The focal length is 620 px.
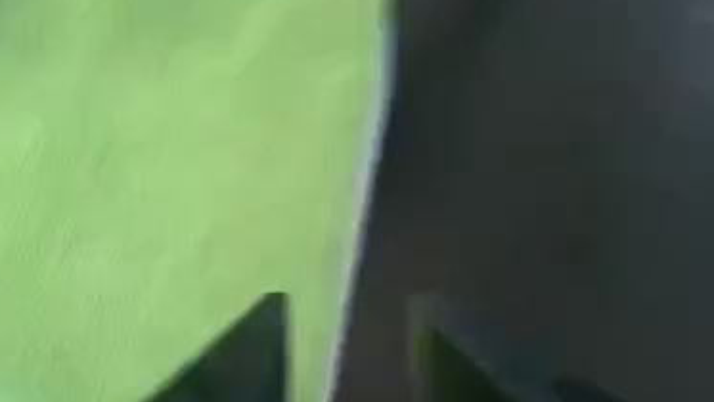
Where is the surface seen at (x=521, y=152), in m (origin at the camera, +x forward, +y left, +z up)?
(0.286, -0.073, 0.022)

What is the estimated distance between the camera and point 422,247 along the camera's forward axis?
0.26 meters

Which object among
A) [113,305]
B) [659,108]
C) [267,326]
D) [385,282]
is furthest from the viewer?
[659,108]

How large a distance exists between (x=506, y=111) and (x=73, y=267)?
0.20 m

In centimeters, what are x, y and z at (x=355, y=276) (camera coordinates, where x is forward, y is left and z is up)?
(24.9, 0.1, -3.0)

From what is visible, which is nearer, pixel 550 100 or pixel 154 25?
pixel 154 25

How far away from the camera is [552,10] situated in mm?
320

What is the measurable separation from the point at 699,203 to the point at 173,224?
234 mm

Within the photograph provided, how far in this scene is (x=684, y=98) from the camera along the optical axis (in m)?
0.31

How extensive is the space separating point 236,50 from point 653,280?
197mm

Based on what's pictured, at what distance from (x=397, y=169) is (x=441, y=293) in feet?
0.18

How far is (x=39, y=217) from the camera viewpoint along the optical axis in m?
0.18

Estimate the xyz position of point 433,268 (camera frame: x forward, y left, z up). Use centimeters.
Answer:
(25.7, -3.1, -2.8)

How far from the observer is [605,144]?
29.5cm

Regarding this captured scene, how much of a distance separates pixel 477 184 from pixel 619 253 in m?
0.07

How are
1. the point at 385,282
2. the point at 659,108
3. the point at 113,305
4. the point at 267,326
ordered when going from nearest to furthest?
the point at 267,326, the point at 113,305, the point at 385,282, the point at 659,108

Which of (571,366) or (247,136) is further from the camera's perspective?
(571,366)

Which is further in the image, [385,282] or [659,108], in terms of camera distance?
[659,108]

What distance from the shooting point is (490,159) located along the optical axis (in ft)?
0.92

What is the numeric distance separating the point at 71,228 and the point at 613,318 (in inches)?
8.36

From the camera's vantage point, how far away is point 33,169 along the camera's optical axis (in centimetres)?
18.8

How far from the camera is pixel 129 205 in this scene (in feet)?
0.62

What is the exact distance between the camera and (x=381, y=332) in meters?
0.24
